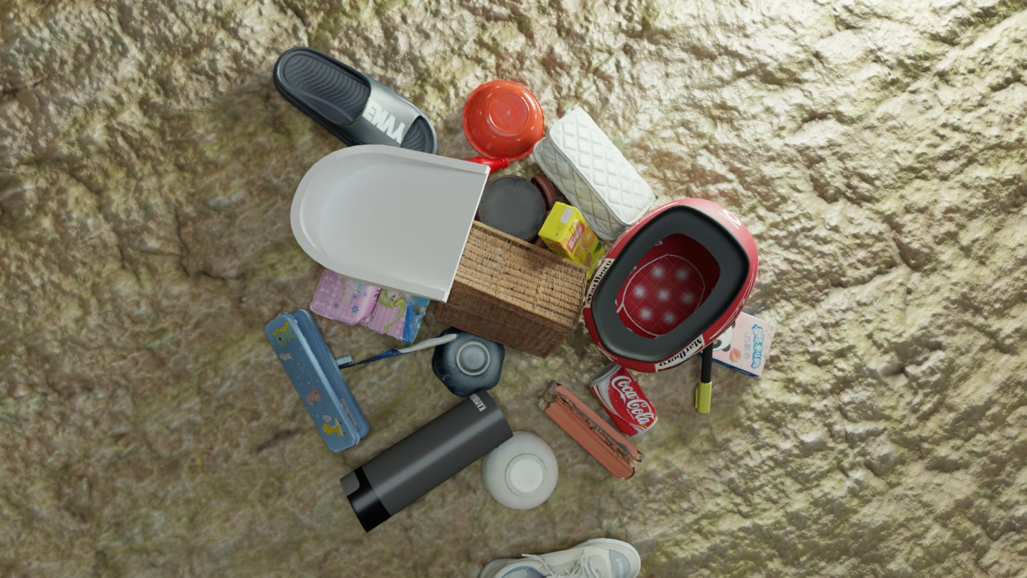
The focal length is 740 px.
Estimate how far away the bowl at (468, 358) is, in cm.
107.5
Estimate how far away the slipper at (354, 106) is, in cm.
106.3
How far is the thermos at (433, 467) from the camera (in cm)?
103.7
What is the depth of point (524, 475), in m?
1.04
